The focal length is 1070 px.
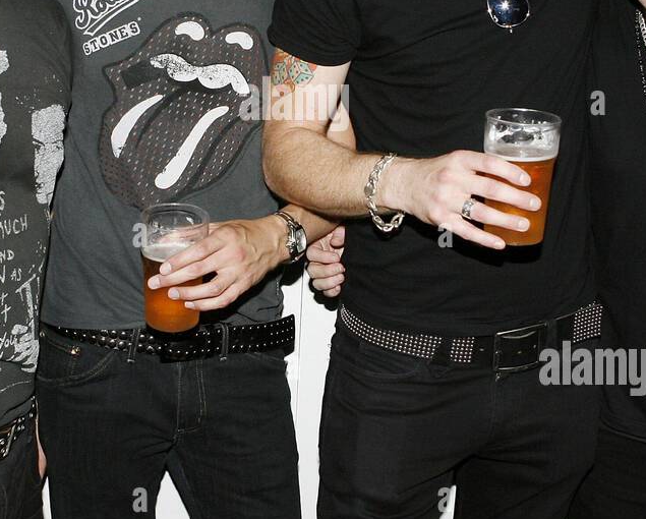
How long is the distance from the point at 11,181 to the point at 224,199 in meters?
0.55

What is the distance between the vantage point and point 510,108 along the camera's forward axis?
234cm

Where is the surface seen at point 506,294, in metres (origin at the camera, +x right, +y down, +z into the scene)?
(0.41, 0.08, 2.43)

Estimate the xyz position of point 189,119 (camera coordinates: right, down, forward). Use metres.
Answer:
(-0.32, -0.34, 2.56)

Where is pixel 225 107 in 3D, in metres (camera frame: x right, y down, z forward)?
(-0.24, -0.37, 2.58)

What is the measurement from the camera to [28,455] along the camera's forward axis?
247 centimetres

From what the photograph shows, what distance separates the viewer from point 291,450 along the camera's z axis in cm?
274

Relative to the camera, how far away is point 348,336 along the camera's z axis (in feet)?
8.47

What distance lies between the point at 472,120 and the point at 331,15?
15.4 inches

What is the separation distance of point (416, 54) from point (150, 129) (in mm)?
661

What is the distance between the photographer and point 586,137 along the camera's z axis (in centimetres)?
247

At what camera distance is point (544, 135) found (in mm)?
2073

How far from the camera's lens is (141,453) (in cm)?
261

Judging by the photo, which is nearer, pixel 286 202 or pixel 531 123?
pixel 531 123

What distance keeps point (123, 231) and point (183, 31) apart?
1.64 feet

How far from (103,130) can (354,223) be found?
0.64 m

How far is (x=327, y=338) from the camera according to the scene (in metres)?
3.34

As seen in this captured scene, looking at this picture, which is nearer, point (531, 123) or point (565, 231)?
point (531, 123)

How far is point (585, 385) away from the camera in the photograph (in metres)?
2.50

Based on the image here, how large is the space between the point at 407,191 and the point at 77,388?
37.9 inches
